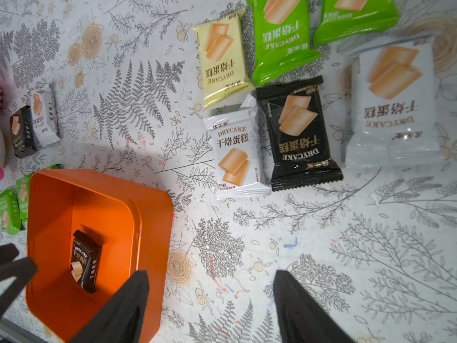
Q: How far is it, along the gripper's heading, from the fingertips to the white cookie packet near <236, 149>?
1: 10.9 cm
2: 25.2 cm
3: 16.6 cm
4: 7.2 cm
A: 1
Q: How far above or below the gripper's pointing line does the pale-yellow packet near <221, 59> sit in the in-hand camera?
1: up by 9.5 cm
2: down by 9.5 cm
A: 1
Q: How far should the end effector advance along its axis to be level with the pale-yellow packet near <221, 59>?
1: 7.8 cm
2: 27.8 cm
3: 52.5 cm
4: 14.8 cm
A: 4
